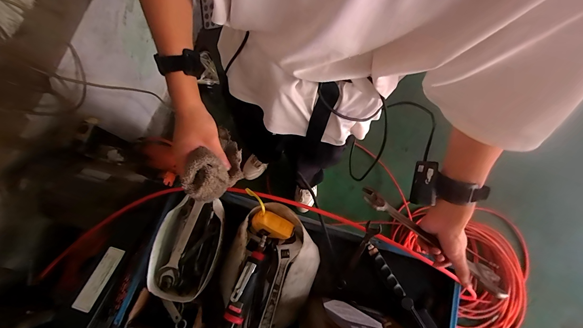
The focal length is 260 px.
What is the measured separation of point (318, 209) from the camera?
23.30 inches

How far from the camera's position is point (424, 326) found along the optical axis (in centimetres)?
52.6

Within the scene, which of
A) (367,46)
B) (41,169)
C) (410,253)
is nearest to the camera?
(367,46)

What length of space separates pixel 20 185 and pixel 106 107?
17.63 inches

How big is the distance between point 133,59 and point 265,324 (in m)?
1.20

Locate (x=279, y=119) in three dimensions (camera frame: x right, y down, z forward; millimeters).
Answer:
(-21, -81, 473)

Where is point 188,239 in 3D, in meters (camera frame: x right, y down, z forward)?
(-0.232, 0.170, 0.582)

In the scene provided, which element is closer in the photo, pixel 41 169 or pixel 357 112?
pixel 357 112

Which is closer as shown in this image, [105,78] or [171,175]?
[171,175]

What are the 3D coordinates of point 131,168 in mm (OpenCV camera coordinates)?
(-481, 13, 776)

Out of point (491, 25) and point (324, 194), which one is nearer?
point (491, 25)

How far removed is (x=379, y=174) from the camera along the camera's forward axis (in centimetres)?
136.1

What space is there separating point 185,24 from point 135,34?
3.095 ft

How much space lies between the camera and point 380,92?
36.9 centimetres

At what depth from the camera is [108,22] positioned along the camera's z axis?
3.224 ft

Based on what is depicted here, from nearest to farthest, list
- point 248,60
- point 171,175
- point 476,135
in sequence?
point 476,135
point 248,60
point 171,175

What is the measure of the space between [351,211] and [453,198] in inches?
36.48

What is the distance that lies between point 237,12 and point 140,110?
1.15m

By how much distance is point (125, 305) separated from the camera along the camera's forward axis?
22.17 inches

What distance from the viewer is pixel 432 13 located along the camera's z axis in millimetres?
238

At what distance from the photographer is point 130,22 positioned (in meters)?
1.05

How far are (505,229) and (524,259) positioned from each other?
14.9cm

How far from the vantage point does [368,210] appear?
4.247 ft
